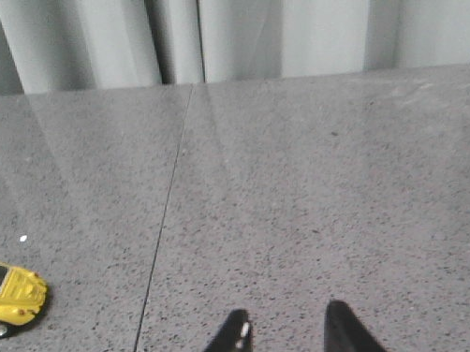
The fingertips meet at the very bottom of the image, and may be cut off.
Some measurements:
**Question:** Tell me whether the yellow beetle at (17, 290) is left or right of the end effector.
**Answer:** Left.

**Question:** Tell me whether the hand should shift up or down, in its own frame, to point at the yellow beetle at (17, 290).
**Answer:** Down.

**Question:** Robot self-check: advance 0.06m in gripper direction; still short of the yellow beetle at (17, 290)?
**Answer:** Yes.

